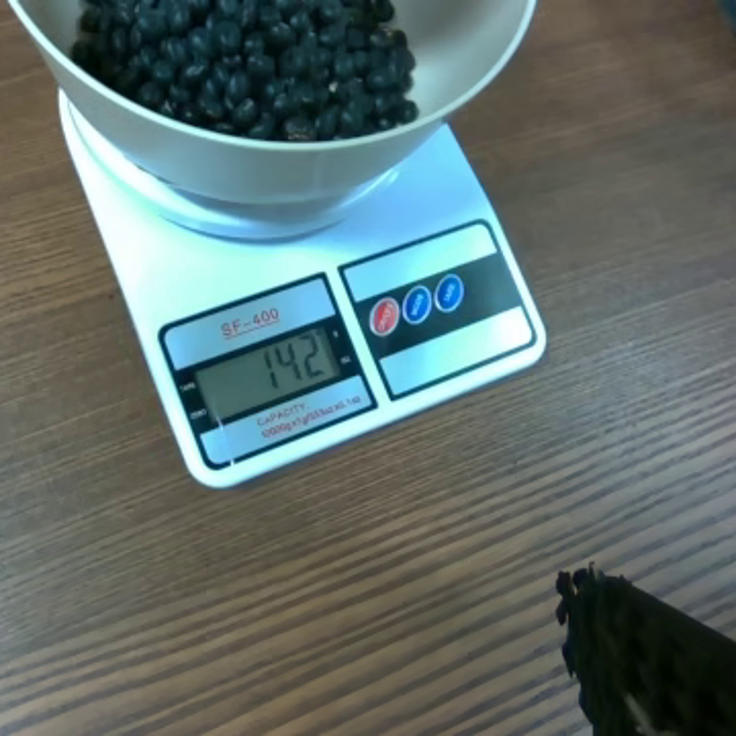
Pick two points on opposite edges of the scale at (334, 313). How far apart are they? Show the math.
Physical span ~ 15.0 cm
Edges: (125, 298), (473, 171)
Span in pixels = sqrt((473 - 125)**2 + (298 - 171)**2) = 370 px
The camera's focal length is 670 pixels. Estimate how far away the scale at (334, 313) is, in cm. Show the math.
Depth = focal length * physical span / span in pixels = 670 * 15.0 / 370 = 27.2 cm
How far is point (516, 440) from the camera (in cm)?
26.9
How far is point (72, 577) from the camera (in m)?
0.235
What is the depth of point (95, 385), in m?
0.255
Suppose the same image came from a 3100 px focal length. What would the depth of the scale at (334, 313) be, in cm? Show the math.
Depth = focal length * physical span / span in pixels = 3100 * 15.0 / 370 = 125.7 cm
